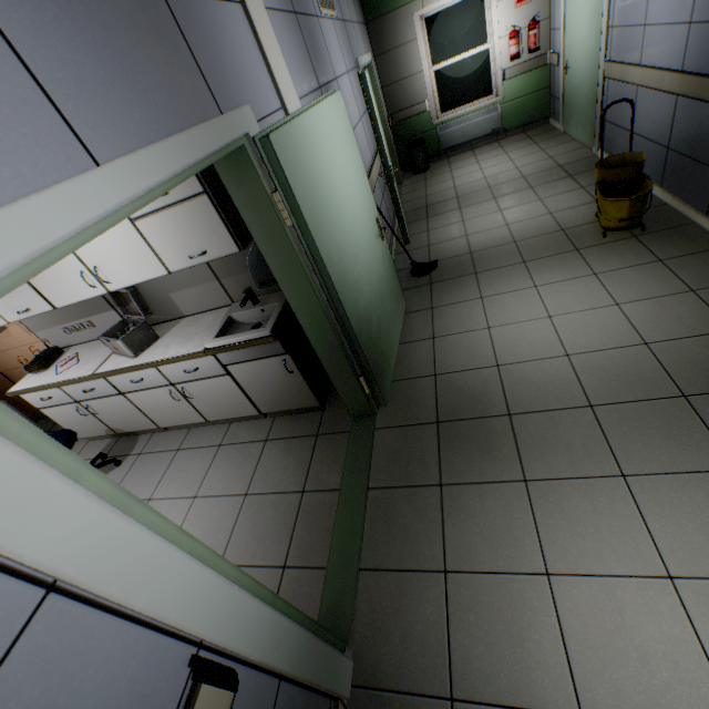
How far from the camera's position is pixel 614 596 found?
1617mm

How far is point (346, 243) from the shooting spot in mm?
2469

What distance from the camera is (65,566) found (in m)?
0.70

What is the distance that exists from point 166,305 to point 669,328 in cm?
409

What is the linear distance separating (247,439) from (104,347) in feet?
5.64

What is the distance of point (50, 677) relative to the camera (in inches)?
26.4

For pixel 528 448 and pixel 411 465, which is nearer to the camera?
pixel 528 448

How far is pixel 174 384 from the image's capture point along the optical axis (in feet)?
10.2

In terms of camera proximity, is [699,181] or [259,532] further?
[699,181]

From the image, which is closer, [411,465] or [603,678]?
[603,678]

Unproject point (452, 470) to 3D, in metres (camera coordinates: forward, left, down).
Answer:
(2.33, -0.64, 0.76)

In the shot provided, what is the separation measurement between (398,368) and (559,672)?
2177 mm

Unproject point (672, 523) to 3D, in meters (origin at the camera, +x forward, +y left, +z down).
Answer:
(1.74, -1.56, 0.83)

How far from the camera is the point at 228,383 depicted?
3.02m

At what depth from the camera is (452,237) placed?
4.79 meters

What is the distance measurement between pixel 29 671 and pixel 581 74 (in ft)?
25.0

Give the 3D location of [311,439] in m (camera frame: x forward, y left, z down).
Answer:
(2.96, 0.36, 0.71)

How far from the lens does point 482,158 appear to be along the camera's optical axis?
6.79m

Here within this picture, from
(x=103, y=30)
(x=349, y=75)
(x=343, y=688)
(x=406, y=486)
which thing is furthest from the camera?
(x=349, y=75)

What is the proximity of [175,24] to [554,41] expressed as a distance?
7.44m

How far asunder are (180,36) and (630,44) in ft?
16.3

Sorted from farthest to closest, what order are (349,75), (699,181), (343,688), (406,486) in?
(349,75), (699,181), (406,486), (343,688)

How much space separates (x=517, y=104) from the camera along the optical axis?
6.88 metres
